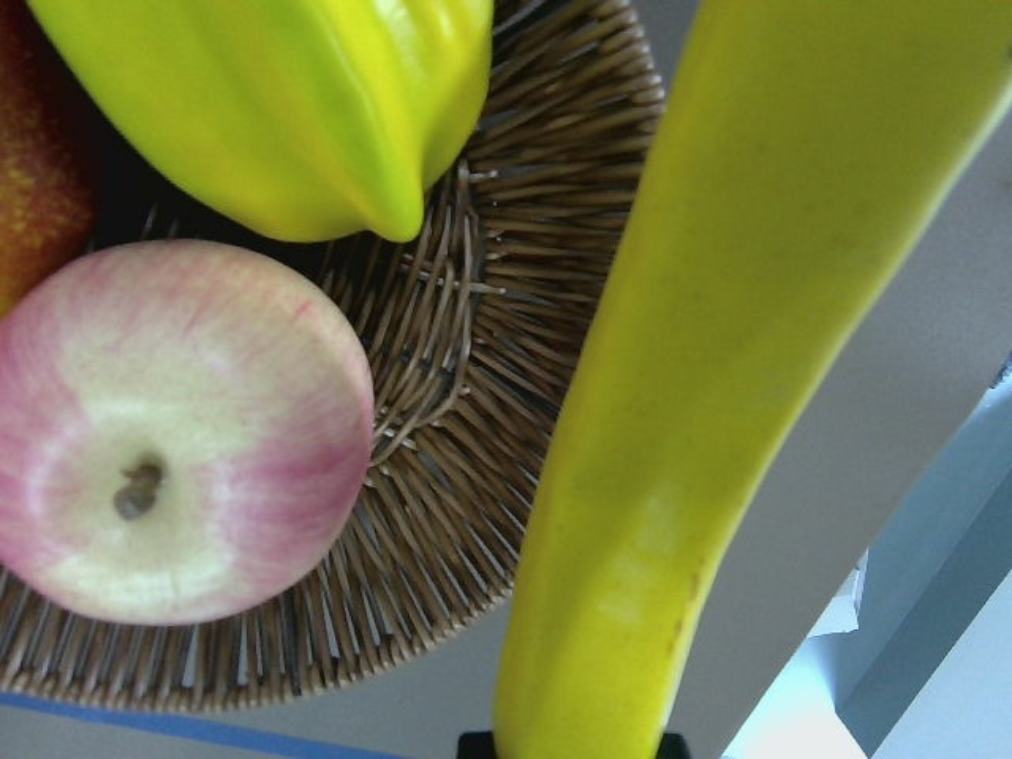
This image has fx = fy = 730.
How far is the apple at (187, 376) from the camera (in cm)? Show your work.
Physical size ≈ 7.6 cm
Endpoints: (187, 241), (187, 623)
Apparent size = 623 - 241 = 382 px
Depth = focal length · physical size / apparent size = 730 · 7.6 / 382 = 14.5 cm
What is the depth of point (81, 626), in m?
0.199
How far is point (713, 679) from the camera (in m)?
0.288
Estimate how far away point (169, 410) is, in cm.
13.2
